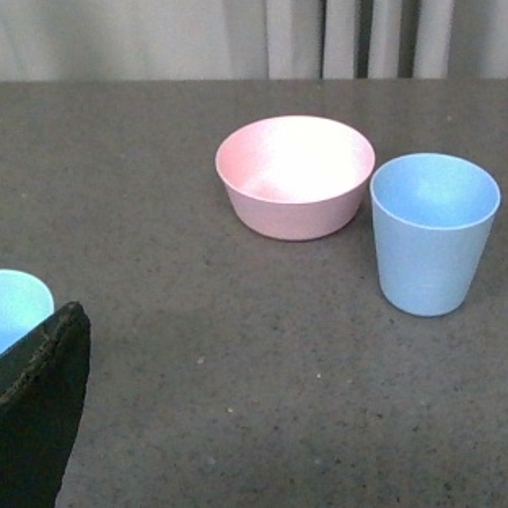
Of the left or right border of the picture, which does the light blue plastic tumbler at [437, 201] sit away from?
left
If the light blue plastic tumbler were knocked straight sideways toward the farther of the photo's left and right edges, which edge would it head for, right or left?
left
